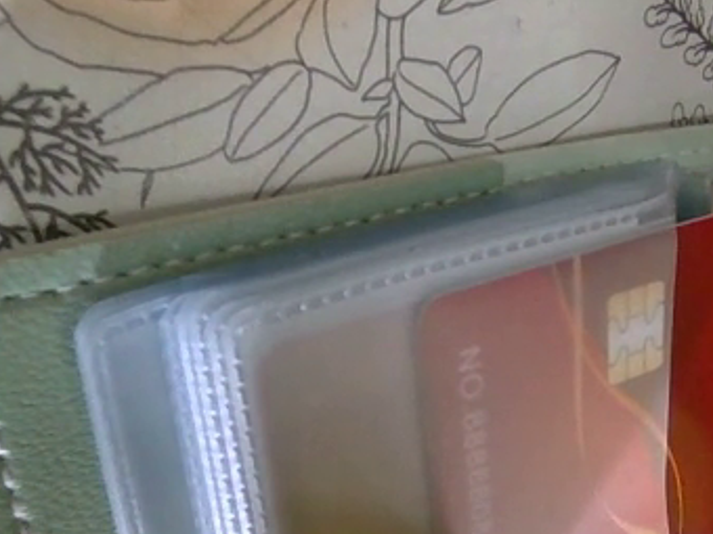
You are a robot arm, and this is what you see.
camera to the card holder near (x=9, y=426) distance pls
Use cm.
7.2 cm.
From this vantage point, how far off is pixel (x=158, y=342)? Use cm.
7.2 cm.
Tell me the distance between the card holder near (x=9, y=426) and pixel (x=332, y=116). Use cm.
4.1 cm.
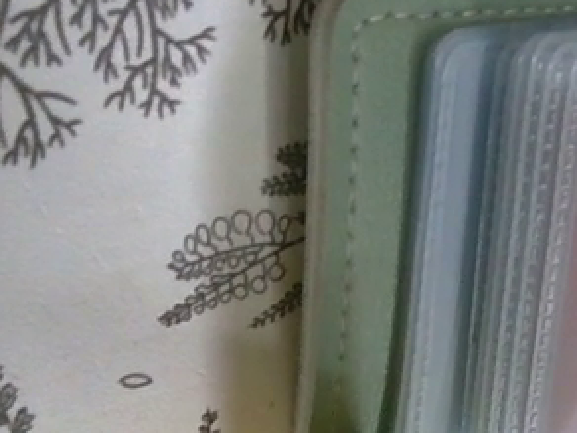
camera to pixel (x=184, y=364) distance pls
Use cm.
8.1 cm.
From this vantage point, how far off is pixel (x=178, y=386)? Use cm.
8.1 cm.
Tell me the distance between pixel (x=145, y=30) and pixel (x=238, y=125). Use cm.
1.3 cm.
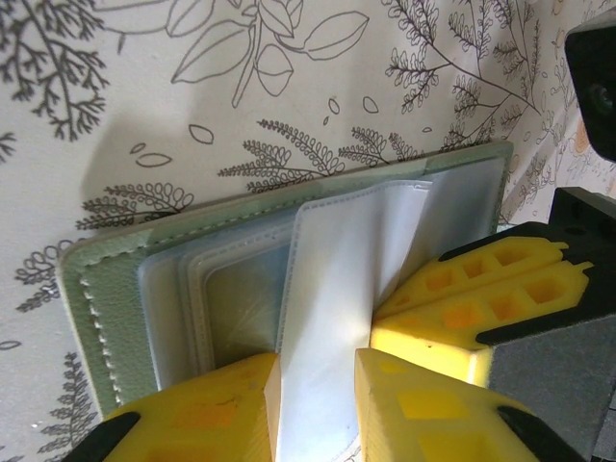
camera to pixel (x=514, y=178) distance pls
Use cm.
17.9 cm.
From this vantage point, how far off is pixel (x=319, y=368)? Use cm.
11.0 cm.
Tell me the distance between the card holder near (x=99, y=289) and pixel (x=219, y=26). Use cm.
5.3 cm.
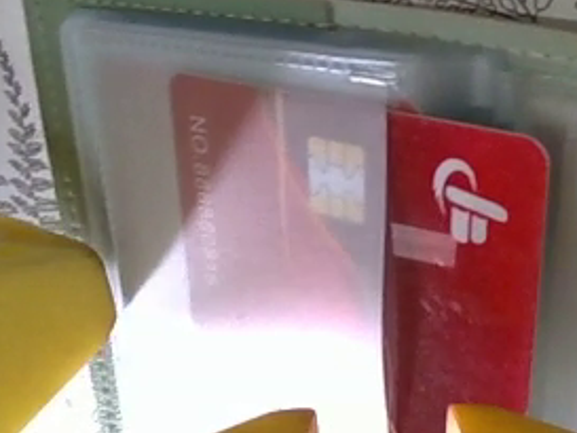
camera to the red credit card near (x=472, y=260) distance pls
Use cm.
9.9 cm.
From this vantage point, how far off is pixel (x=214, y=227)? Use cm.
12.7 cm.
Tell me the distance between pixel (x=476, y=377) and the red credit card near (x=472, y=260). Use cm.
1.6 cm.
